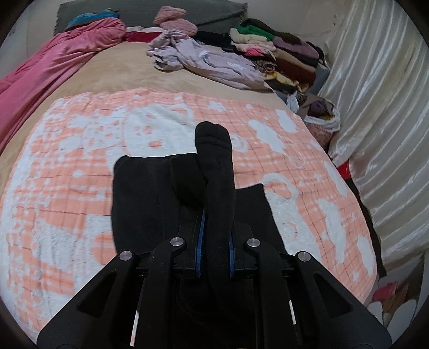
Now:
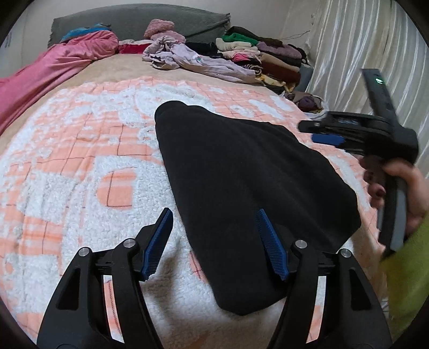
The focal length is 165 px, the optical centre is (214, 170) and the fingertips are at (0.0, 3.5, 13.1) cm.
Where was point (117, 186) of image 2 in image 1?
[108, 248]
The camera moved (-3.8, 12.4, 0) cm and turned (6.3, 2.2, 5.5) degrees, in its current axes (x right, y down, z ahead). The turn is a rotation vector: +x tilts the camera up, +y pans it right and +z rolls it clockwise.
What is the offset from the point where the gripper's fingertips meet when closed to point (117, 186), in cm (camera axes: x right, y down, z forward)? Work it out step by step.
Match in image 1: (108, 248)
Lens distortion: too large to triangulate
Depth ≈ 15.8 cm
Right of the camera ≈ -10.6 cm
Down from the camera ≈ 1.7 cm
From the fingertips = (right, down, depth) - fingertips = (-10.6, 1.7, 15.8) - (0.0, 3.5, 13.1) = (-10.6, -1.8, 2.7) cm
Is that point where the fingertips would close? no
